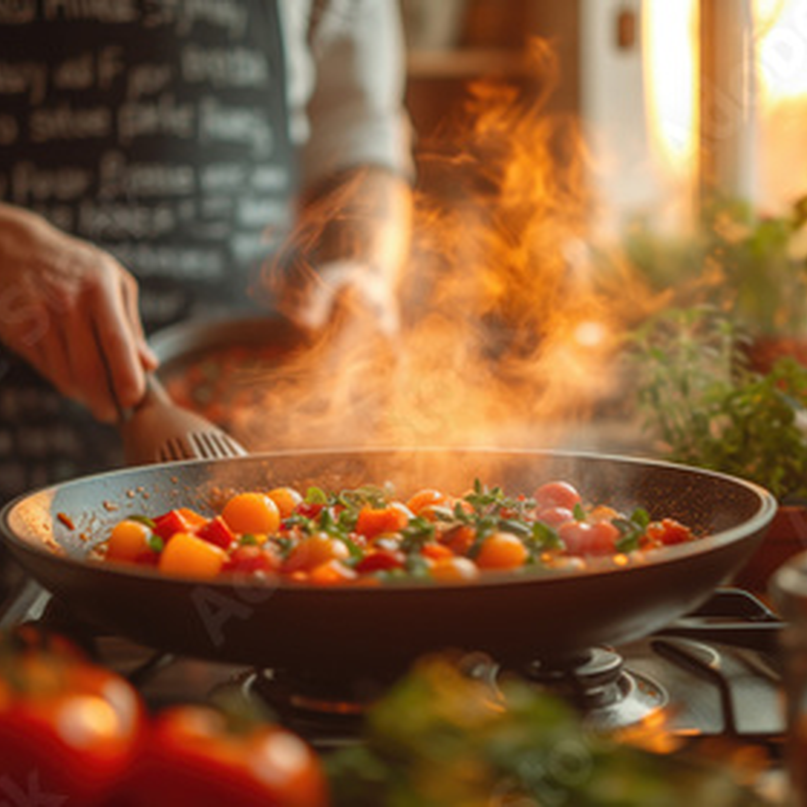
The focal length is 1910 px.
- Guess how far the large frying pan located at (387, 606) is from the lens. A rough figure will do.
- roughly 0.79 meters
